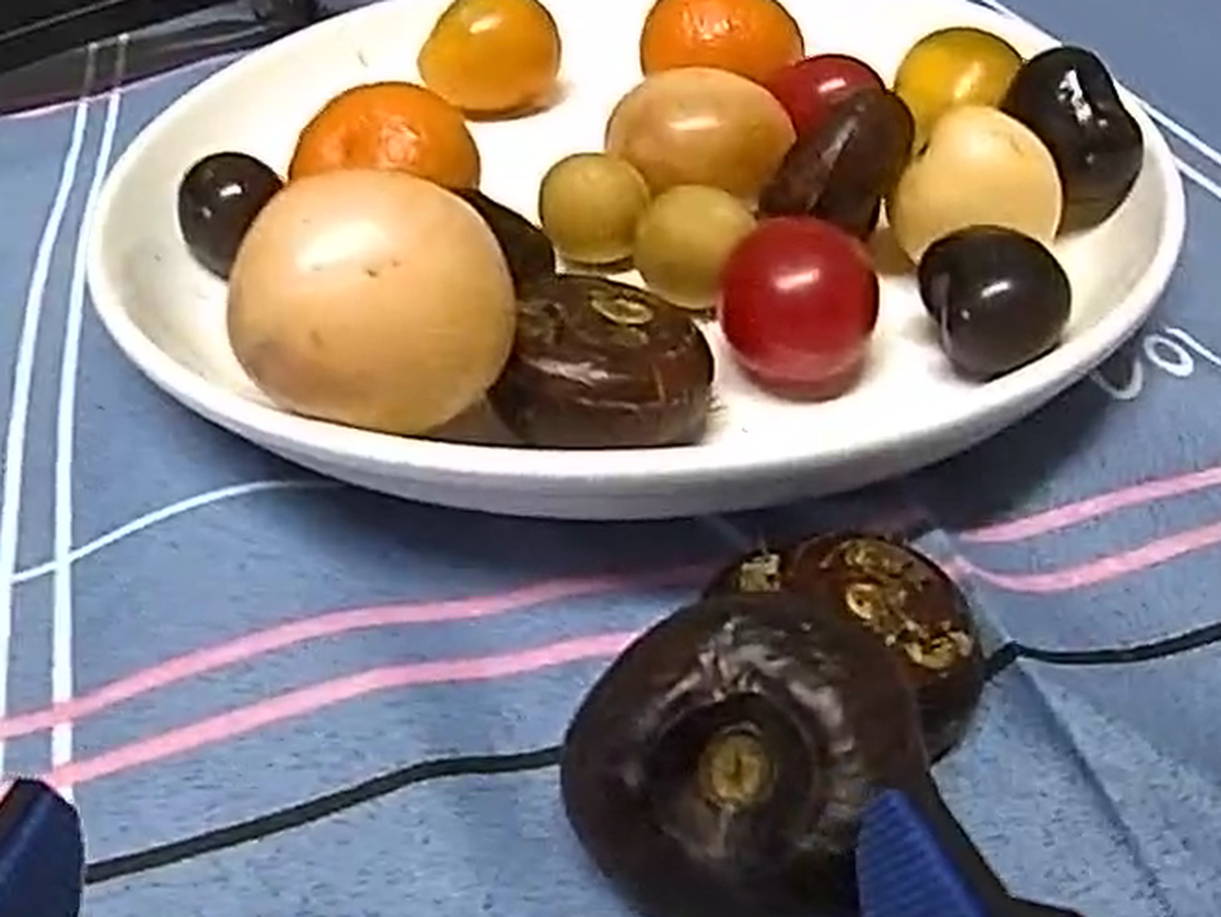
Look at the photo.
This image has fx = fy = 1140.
### Supposing the image were spun a quarter turn twice, would the large pale round fruit @ (370, 299) lie to the right or left of the red cherry tomato @ (802, 303)?
(a) left
(b) right
b

### Which side of the red cherry tomato @ (802, 303) needs a block so the large pale round fruit @ (370, 299) can't slide sideways into it, right or left, from the camera's view?
(a) right
(b) left
b

